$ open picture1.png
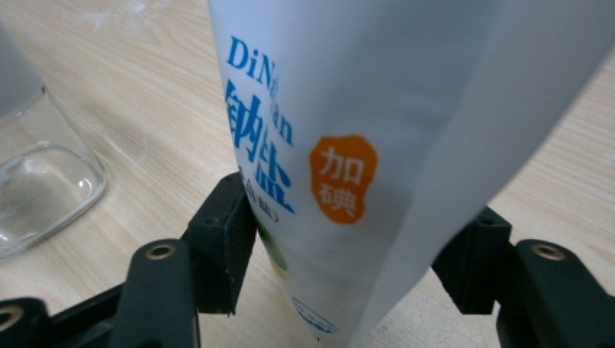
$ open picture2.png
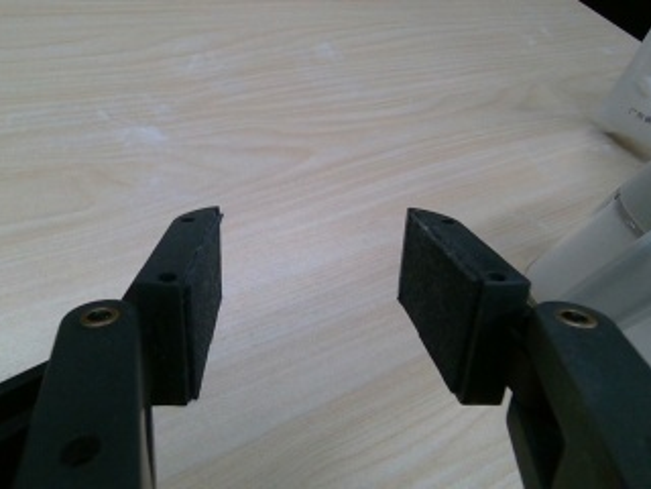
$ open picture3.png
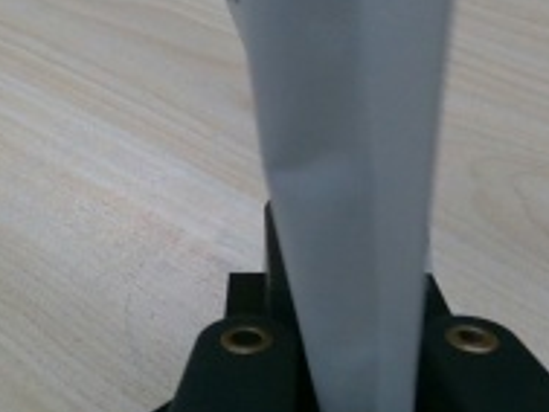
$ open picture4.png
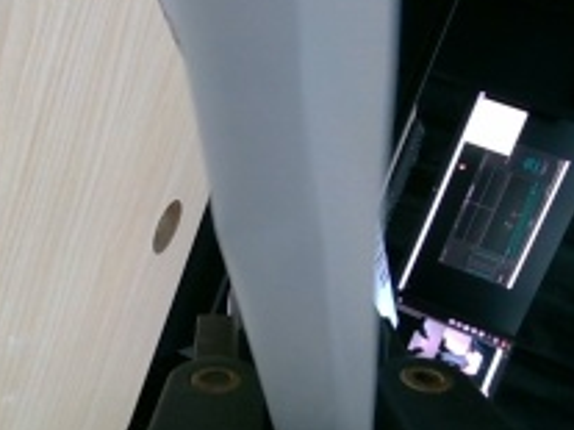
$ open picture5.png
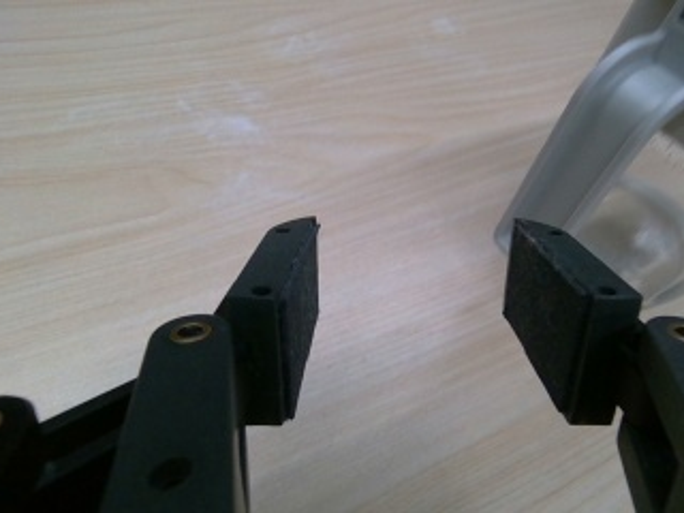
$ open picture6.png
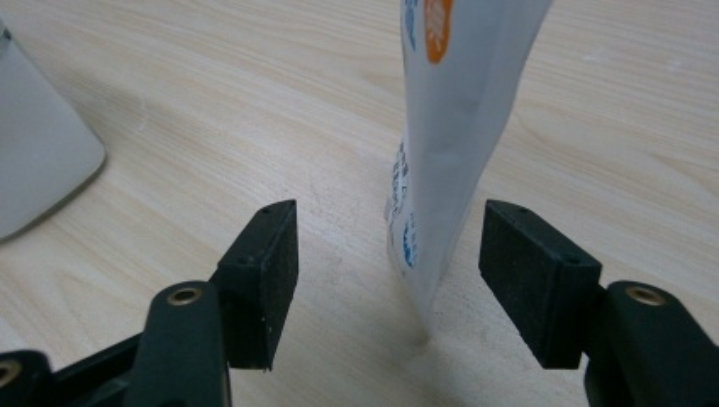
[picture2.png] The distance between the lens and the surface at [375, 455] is 17.0 centimeters.
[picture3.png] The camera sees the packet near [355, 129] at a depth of 6.0 centimeters.
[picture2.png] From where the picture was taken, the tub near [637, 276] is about 16.2 centimeters away.
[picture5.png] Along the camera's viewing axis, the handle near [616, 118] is 11.4 centimeters out.
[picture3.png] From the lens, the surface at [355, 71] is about 5.7 centimeters away.
